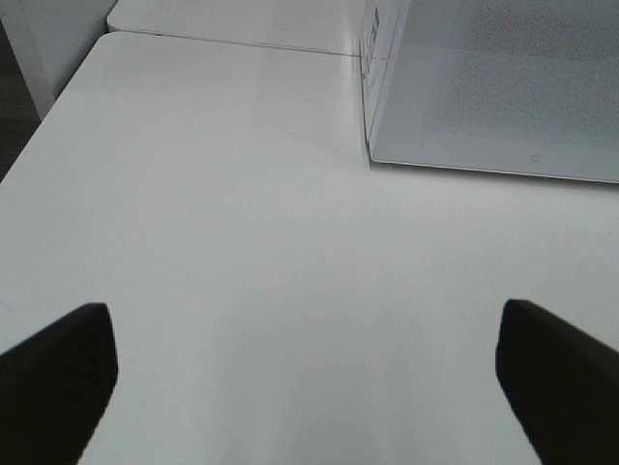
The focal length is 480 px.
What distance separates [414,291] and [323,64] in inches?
14.94

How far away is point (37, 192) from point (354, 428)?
36.3 cm

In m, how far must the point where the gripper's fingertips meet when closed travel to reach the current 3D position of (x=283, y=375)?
0.252

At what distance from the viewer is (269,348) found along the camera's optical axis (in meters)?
0.370

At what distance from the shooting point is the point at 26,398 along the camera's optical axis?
0.085m

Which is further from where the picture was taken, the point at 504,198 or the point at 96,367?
the point at 504,198

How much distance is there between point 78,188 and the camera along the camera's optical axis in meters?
0.473

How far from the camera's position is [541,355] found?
0.103 meters

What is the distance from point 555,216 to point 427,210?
136 mm

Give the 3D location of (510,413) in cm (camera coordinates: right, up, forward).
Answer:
(14.9, -14.8, 35.4)

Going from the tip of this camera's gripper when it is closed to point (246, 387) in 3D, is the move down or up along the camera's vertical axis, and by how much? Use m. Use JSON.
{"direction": "down", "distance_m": 0.095}

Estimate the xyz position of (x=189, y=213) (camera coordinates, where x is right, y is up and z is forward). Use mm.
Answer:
(-115, -2, 462)

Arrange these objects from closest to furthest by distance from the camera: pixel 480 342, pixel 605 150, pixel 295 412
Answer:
pixel 295 412 < pixel 480 342 < pixel 605 150

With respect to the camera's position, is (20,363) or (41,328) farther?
(41,328)

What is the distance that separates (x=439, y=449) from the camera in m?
0.330

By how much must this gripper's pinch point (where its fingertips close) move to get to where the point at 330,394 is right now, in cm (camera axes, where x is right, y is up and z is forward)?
(1.7, -10.2, 22.8)

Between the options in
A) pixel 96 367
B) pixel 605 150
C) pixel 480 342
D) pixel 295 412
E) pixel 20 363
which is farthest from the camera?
pixel 605 150

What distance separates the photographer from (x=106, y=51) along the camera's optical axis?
2.135 feet

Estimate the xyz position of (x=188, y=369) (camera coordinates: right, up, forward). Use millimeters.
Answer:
(-88, -116, 354)

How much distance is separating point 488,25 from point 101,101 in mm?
435

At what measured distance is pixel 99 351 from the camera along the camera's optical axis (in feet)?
0.363

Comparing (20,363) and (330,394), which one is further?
(330,394)

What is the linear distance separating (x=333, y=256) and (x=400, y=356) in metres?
0.108

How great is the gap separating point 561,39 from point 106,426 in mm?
465

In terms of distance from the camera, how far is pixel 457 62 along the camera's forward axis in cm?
43.2

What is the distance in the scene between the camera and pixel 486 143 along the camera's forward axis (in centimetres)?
49.8

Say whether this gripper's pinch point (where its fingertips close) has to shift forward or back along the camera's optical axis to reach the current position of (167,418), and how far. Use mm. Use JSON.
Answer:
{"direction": "forward", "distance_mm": 208}
